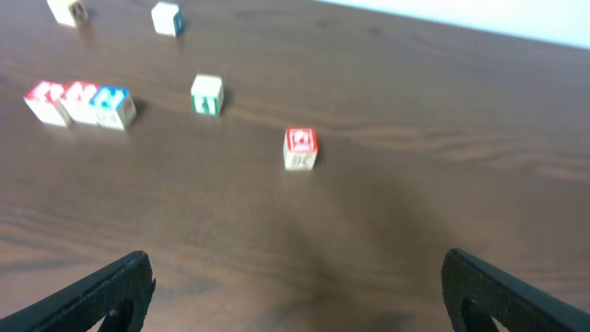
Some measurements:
| pixel (429, 74) camera depth | 45.4 cm |
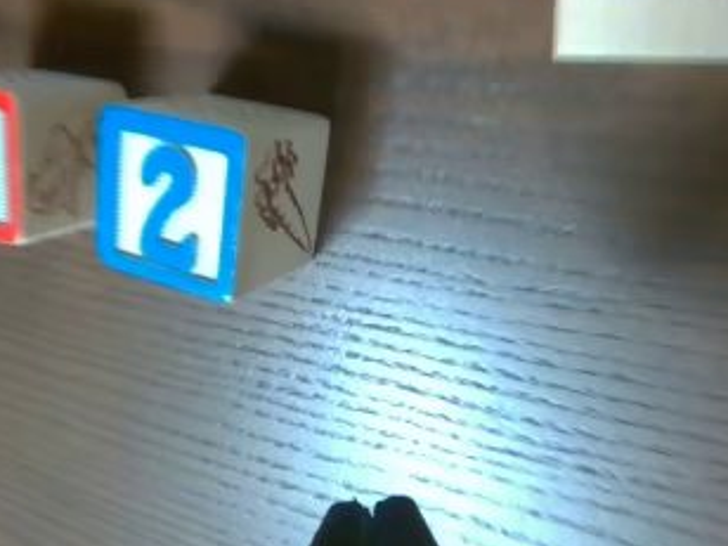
| pixel (722, 299) camera depth | 12.4 cm |
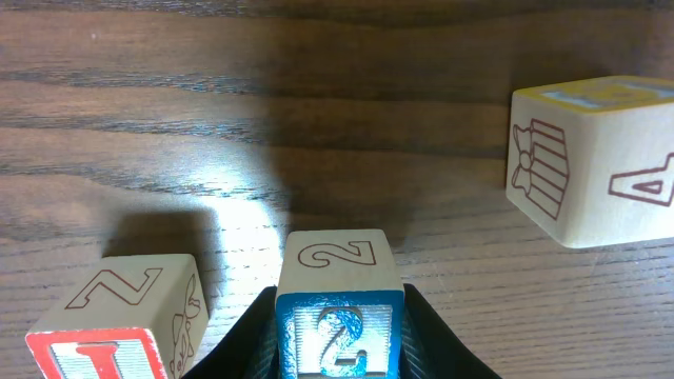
| pixel (630, 278) camera depth | 11.4 cm |
